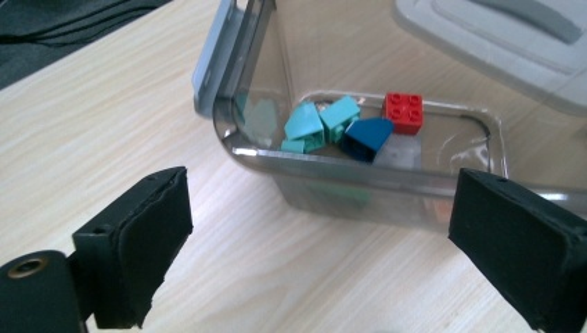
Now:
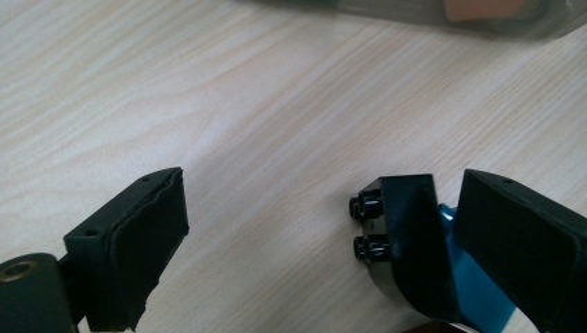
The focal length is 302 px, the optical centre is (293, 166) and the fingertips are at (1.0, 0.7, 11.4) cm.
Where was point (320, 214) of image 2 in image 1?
out of view
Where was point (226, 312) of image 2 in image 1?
out of view
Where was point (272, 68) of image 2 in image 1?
[321, 256]
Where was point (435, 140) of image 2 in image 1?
[427, 307]
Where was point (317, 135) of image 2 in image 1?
[351, 303]
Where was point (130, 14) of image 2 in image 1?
[234, 218]
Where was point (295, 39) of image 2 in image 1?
[335, 235]
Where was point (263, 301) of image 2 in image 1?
out of view
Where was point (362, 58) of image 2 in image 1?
[377, 248]
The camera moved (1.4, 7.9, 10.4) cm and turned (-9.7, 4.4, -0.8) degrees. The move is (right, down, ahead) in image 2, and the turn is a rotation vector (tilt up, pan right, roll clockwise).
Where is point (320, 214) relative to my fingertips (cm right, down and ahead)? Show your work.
Same point in image 1: out of view, so can't triangulate
Estimated depth ≈ 13.2 cm
Right of the camera = (x − centre x) × depth ÷ focal length = (320 − 293) × 13.2 ÷ 302 = 1.2 cm
Down from the camera = (y − centre y) × depth ÷ focal length = (214 − 166) × 13.2 ÷ 302 = 2.1 cm
From the fingertips = (right, down, depth) − fingertips = (1.2, 2.1, 13.2) − (1.0, 0.7, 11.4) = (0.2, 1.4, 1.8) cm
Between the fingers? no
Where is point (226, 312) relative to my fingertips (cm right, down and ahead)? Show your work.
Same point in image 1: out of view, so can't triangulate
Estimated depth ≈ 12.1 cm
Right of the camera = (x − centre x) × depth ÷ focal length = (226 − 293) × 12.1 ÷ 302 = -2.7 cm
Down from the camera = (y − centre y) × depth ÷ focal length = (312 − 166) × 12.1 ÷ 302 = 5.8 cm
From the fingertips = (right, down, depth) − fingertips = (-2.7, 5.8, 12.1) − (1.0, 0.7, 11.4) = (-3.7, 5.1, 0.7) cm
Between the fingers? no
